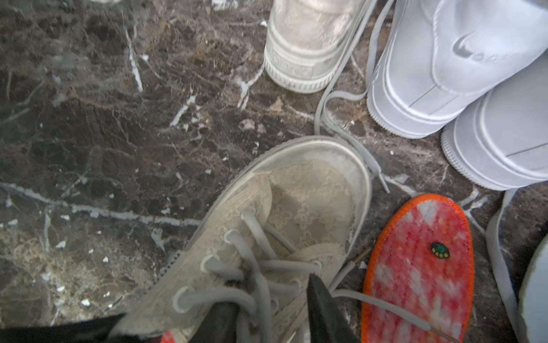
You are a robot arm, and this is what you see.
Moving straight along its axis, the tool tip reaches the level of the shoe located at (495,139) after 3.0 inches.
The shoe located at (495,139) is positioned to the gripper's right.
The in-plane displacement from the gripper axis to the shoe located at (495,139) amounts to 6.4 inches to the right and 1.9 inches up.
